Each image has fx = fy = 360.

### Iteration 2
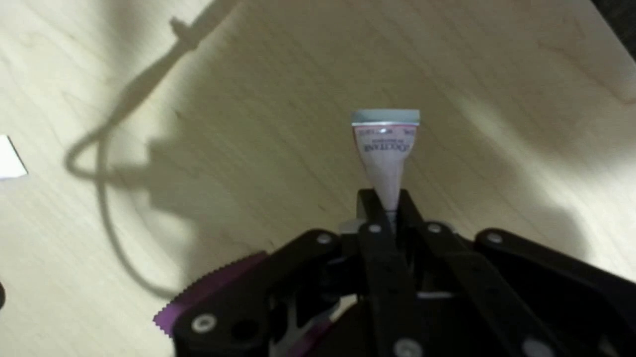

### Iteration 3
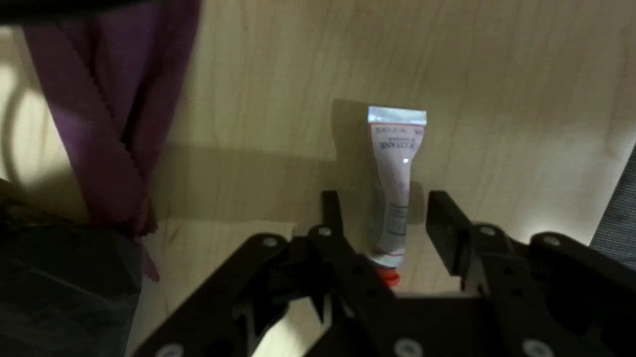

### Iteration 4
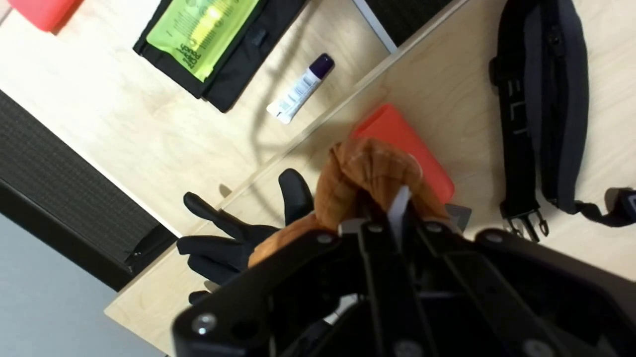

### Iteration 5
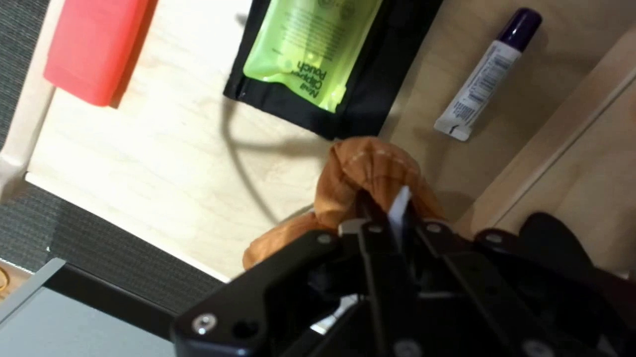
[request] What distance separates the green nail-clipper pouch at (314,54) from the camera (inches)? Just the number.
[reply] 8.3
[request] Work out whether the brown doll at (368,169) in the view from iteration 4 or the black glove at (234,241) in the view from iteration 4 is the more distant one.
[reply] black glove
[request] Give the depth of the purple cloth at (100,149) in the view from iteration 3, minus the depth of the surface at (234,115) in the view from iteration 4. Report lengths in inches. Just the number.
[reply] -9.3
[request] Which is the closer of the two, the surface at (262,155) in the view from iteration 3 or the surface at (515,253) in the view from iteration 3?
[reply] surface at (515,253) in the view from iteration 3
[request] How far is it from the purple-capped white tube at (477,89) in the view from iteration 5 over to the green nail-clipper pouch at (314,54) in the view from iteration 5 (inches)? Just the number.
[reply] 4.1
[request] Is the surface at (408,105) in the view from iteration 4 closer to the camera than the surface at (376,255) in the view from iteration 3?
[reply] No
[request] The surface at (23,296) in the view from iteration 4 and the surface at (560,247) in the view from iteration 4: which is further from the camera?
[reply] surface at (23,296) in the view from iteration 4
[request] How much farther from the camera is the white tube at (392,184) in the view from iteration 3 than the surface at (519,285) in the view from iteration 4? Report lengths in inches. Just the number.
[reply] 1.6
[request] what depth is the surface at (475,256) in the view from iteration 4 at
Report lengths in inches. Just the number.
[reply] 4.1
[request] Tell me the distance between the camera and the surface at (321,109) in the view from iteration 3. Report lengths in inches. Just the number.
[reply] 6.5
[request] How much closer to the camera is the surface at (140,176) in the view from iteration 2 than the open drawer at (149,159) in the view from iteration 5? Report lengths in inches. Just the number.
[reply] 2.3
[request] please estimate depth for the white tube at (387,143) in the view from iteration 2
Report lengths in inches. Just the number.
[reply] 5.9
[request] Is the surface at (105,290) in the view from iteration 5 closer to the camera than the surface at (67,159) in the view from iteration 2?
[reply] No
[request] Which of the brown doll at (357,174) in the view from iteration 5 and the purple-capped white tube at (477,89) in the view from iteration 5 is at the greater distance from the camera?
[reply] purple-capped white tube
